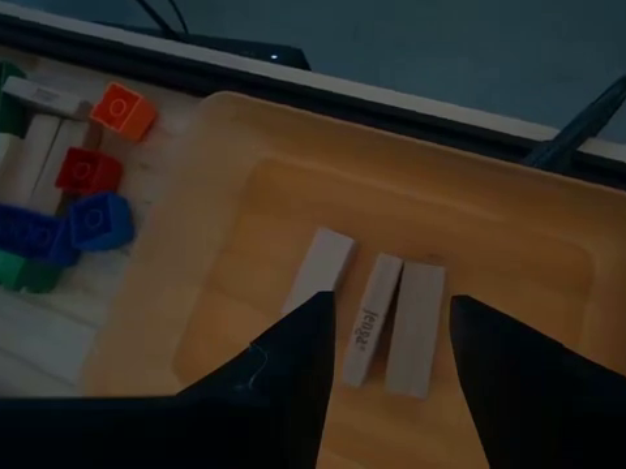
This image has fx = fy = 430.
Query: Going 13 in along the direction the fingers point: short of the orange tray at (523, 261) still?
A: No
B: Yes
Result: A
Query: The orange tray at (523, 261): left or right of the hand?
A: left
B: right
Result: B
